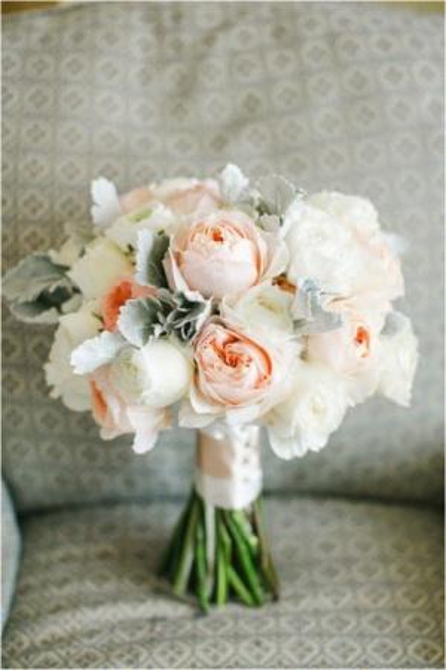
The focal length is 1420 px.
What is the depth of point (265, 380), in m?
0.885
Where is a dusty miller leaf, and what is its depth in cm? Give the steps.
Position in the image: (312, 310)
Edge pixels: (304, 280), (321, 331)
Span in the image = √((321 - 304)² + (331 - 280)²) = 54 px
True span ≈ 3.4 cm
Depth = focal length · true span / span in the image = 1420 · 3.4 / 54 = 89.4 cm
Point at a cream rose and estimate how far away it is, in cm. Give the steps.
Position in the image: (223, 255)
Edge pixels: (165, 262), (284, 247)
Span in the image = √((284 - 165)² + (262 - 247)²) = 120 px
True span ≈ 7.5 cm
Depth = focal length · true span / span in the image = 1420 · 7.5 / 120 = 88.8 cm
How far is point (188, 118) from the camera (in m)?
1.125
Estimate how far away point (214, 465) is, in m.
1.038
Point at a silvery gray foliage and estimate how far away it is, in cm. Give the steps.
Position in the image: (164, 316)
Edge pixels: (118, 325), (210, 308)
Span in the image = √((210 - 118)² + (325 - 308)²) = 94 px
True span ≈ 5.9 cm
Depth = focal length · true span / span in the image = 1420 · 5.9 / 94 = 89.1 cm
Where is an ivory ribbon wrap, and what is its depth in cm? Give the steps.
Position in the image: (228, 465)
Edge pixels: (228, 508), (229, 426)
Span in the image = √((229 - 228)² + (508 - 426)²) = 82 px
True span ≈ 6.0 cm
Depth = focal length · true span / span in the image = 1420 · 6.0 / 82 = 103.9 cm
